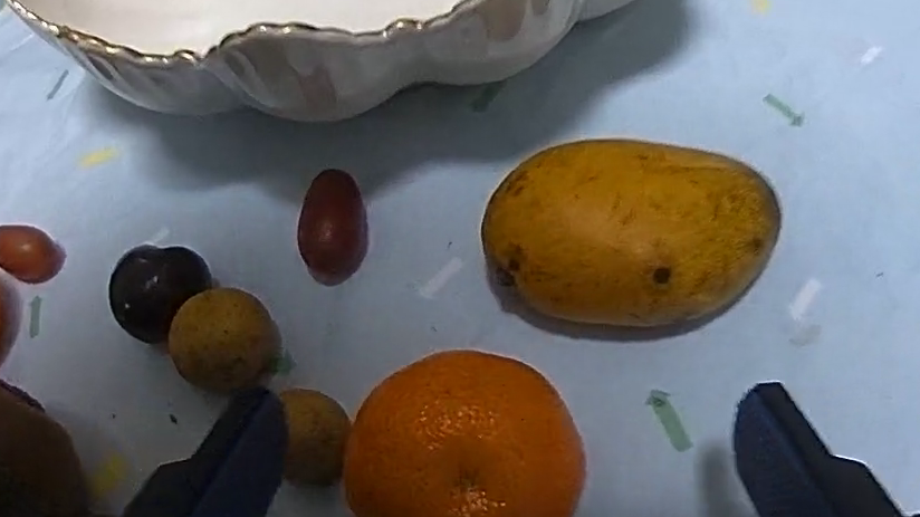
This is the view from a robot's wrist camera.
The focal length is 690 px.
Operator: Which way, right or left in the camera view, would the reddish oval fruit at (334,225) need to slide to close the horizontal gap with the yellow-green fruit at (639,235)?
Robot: Right.
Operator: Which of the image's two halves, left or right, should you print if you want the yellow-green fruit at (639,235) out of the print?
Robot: Left.
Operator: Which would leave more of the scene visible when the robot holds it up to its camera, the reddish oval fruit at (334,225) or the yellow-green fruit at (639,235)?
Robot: The reddish oval fruit.
